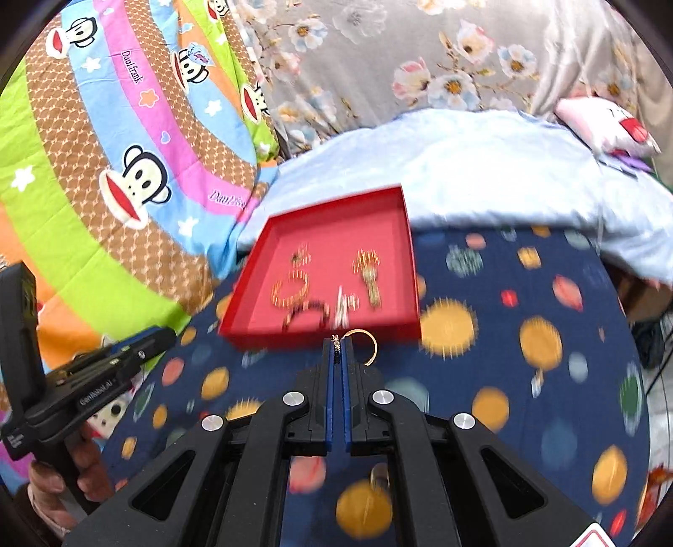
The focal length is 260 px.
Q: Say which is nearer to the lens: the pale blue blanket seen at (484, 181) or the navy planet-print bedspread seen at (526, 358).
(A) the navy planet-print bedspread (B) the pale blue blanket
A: (A)
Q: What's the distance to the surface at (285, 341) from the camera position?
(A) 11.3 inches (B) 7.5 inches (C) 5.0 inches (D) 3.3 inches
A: (A)
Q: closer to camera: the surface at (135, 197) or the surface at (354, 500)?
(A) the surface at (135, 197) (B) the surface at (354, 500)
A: (B)
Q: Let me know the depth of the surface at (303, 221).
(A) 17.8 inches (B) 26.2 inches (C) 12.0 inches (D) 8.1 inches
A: (A)
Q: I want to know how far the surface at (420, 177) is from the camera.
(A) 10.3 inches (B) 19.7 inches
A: (B)
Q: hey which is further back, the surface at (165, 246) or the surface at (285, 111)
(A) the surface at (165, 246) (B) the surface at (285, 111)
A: (B)
